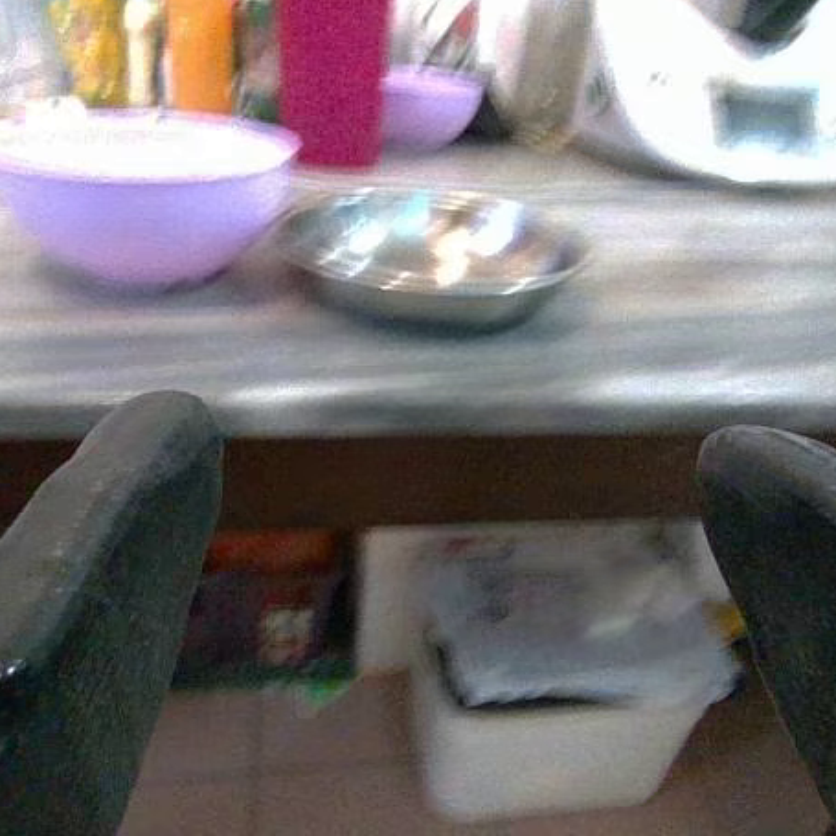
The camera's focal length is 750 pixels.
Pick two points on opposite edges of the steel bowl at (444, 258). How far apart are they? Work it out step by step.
True size ≈ 14.7 cm
Edge pixels: (273, 245), (577, 269)
Size in the image = √((577 − 273)² + (269 − 245)²) = 305 px
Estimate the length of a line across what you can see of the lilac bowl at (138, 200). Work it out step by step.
True size ≈ 12.7 cm
Edge pixels: (4, 200), (285, 200)
Size in the image = 285 − 4 = 281 px
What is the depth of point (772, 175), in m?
0.672
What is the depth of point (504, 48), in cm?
82.2
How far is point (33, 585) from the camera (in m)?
0.060
